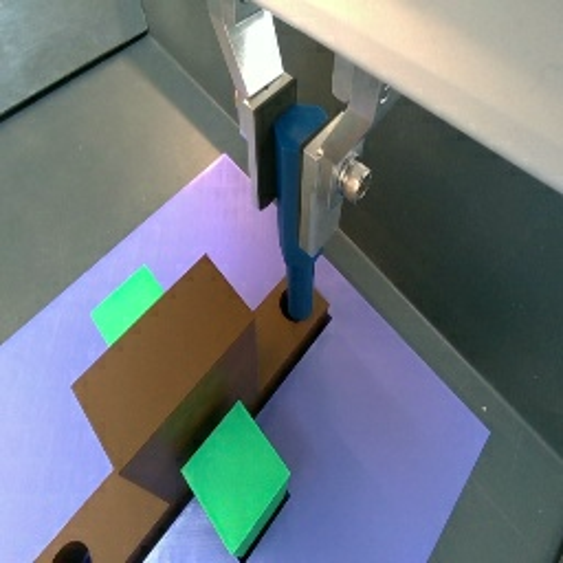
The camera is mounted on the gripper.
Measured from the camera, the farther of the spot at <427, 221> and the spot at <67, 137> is the spot at <67, 137>.
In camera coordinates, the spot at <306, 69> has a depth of 28.7 centimetres.
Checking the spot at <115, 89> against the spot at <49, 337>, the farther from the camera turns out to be the spot at <115, 89>.
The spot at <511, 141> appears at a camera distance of 6.1 centimetres.
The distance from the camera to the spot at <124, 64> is 40.0 centimetres.
